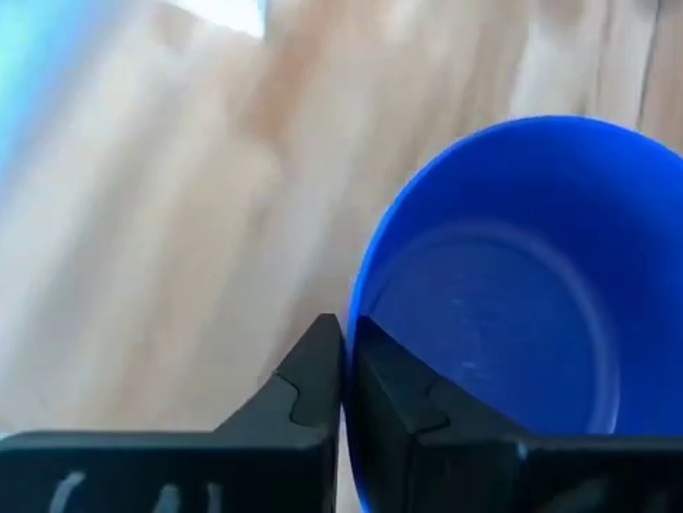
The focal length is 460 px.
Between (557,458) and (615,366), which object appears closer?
(557,458)

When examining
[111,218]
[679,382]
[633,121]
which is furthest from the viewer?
[633,121]

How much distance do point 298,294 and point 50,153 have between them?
16.5cm

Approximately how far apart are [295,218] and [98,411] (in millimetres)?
148

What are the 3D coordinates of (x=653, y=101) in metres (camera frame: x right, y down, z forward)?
(0.211, -0.105, 0.328)

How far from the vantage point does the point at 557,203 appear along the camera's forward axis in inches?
5.70

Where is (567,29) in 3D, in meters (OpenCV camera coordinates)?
(0.155, -0.157, 0.330)

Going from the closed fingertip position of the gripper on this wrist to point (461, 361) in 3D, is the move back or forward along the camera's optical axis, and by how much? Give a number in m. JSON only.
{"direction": "forward", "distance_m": 0.035}

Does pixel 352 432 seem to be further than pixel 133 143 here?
No

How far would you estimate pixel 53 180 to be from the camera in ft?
0.819

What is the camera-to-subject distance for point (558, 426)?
5.82 inches

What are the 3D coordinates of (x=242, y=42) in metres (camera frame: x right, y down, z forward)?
(-0.063, -0.135, 0.287)

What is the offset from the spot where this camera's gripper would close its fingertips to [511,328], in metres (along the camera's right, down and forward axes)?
(0.052, 0.003, 0.040)

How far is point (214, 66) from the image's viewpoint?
0.281m

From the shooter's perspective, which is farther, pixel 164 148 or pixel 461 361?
pixel 164 148

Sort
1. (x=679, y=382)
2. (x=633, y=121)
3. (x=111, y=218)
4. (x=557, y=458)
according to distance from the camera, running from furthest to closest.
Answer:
(x=633, y=121)
(x=111, y=218)
(x=679, y=382)
(x=557, y=458)

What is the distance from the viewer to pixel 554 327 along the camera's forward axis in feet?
0.502

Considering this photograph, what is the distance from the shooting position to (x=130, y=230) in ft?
0.824

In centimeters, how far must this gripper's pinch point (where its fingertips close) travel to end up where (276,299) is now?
15.2

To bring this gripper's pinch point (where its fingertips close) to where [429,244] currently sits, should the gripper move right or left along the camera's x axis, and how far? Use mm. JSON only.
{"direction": "right", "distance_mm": 25}

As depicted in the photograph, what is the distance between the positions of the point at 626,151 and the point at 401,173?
0.530 ft

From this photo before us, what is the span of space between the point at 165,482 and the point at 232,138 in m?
0.260

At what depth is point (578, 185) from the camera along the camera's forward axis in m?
0.140

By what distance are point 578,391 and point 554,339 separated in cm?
1.8

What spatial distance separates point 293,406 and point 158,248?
8.41 inches

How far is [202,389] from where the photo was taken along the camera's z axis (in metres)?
0.240

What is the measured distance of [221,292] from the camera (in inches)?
9.94
